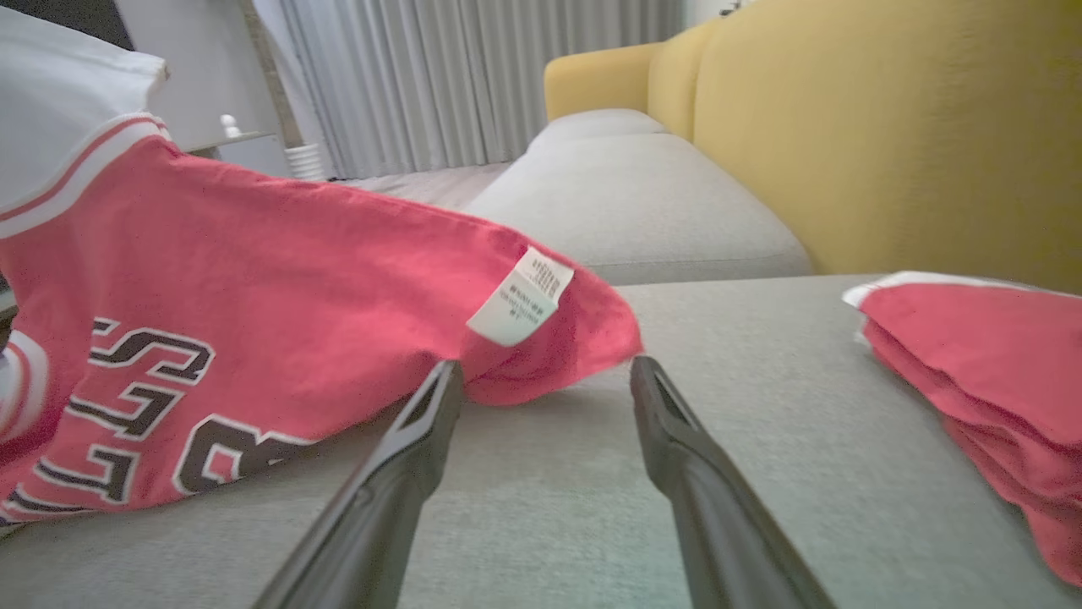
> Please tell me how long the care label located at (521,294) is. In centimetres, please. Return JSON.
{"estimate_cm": 4.7}
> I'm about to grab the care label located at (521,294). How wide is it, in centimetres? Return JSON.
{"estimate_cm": 2.6}
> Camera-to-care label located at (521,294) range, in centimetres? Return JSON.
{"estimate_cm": 18.3}
